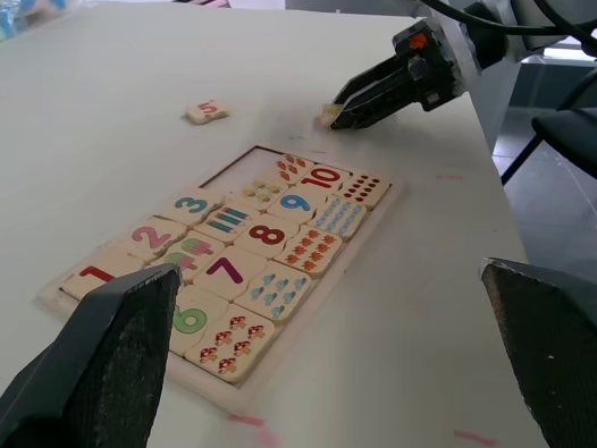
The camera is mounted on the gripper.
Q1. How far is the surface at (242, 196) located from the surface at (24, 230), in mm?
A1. 135 millimetres

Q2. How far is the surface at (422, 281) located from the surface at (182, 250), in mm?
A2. 134 millimetres

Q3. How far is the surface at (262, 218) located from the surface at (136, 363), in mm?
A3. 206 millimetres

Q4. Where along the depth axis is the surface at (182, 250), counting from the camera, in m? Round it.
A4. 0.25 metres

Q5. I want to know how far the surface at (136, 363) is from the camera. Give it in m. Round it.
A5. 0.07 metres

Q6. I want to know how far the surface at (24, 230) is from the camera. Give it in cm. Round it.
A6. 27 centimetres

